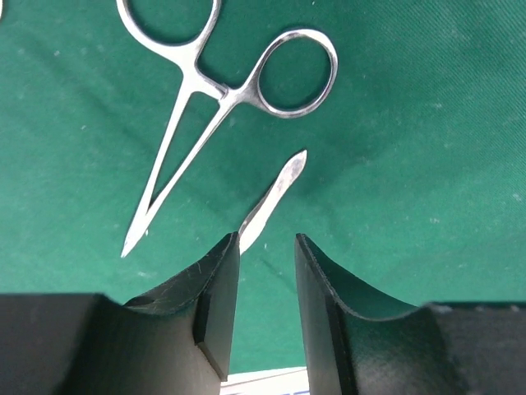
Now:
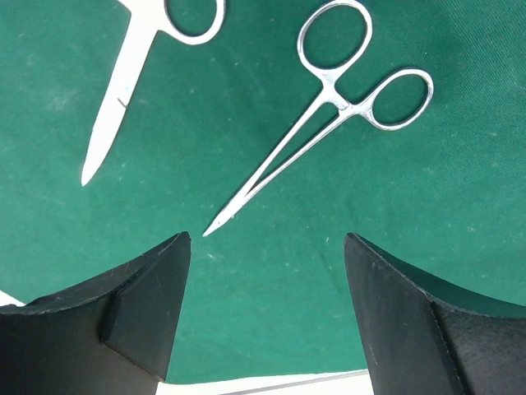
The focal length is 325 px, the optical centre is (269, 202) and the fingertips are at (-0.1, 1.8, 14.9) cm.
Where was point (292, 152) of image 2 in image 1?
[183, 156]
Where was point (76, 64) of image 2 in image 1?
out of view
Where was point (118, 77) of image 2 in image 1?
out of view
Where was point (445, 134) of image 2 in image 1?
[373, 113]
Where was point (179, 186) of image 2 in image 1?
[67, 208]
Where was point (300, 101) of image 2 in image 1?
[164, 93]
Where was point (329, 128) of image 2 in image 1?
[216, 122]
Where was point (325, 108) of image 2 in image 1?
[200, 98]
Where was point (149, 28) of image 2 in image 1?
out of view
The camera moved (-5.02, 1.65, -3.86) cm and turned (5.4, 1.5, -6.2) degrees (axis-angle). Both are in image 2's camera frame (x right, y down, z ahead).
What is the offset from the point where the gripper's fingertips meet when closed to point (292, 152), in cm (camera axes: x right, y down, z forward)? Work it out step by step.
Same point in image 1: (183, 156)
Lens distortion: small
Corrected for the turn = (183, 156) rotated by (-5.4, -1.5, 6.2) degrees = (179, 177)
Shift in x = 179 − 292 = -113 px
Pixels from centre = 179 − 269 = -90 px
Depth = (focal length × move right − pixels from centre × move ahead) / shift = (325 × (-5.02) − (-90) × (-3.86)) / (-113) = (-1631.5 − 347.4) / (-113) = -1978.9 / (-113) = 17.5 cm
Right of the camera = (x − centre x) × depth / focal length = (292 − 269) × 17.5 / 325 = 1.2 cm
Down from the camera = (y − centre y) × depth / focal length = (152 − 202) × 17.5 / 325 = -2.7 cm
From the fingertips = (right, down, depth) − fingertips = (1.2, -2.7, 17.5) − (-0.1, 1.8, 14.9) = (1.3, -4.5, 2.6) cm
Between the fingers? no
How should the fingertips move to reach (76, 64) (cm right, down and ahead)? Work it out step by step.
Same point in image 1: out of view, so can't triangulate
Depth ≈ 14.6 cm
Right of the camera ≈ -8.8 cm
Down from the camera ≈ -6.3 cm
From the fingertips = (right, down, depth) − fingertips = (-8.8, -6.3, 14.6) − (-0.1, 1.8, 14.9) = (-8.7, -8.1, -0.3) cm
Between the fingers? no
